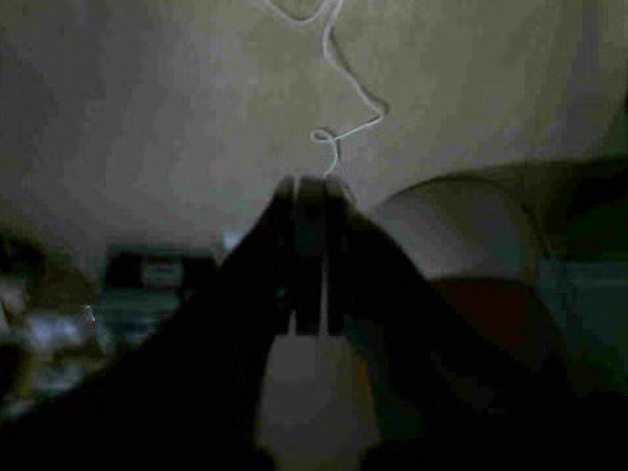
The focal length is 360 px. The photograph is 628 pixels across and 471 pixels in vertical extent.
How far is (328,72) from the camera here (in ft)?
1.198

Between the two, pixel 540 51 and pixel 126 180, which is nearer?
pixel 540 51

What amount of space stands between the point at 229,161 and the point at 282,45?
0.170m

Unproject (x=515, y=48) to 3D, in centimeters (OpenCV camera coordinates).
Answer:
(19.1, -17.8, 33.7)

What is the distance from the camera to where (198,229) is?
0.588 meters

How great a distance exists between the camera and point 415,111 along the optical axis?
39.4cm

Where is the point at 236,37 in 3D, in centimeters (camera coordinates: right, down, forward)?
(-7.3, -18.7, 33.9)

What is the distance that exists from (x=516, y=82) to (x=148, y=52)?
1.217 feet

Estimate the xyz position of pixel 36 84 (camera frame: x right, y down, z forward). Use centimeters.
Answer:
(-29.8, -16.2, 38.3)

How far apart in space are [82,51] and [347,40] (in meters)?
0.262

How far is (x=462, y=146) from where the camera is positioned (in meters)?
0.428

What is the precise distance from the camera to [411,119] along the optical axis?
1.319ft

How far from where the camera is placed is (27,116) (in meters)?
0.417

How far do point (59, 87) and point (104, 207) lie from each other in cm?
20.3

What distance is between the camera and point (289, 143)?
440 mm

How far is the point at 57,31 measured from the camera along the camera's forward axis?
339 mm

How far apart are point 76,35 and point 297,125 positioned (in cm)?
23.0

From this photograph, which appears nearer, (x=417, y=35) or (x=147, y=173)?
(x=417, y=35)

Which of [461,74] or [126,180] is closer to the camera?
[461,74]

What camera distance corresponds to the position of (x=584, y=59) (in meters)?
0.341

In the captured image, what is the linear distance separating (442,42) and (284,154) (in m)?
0.213
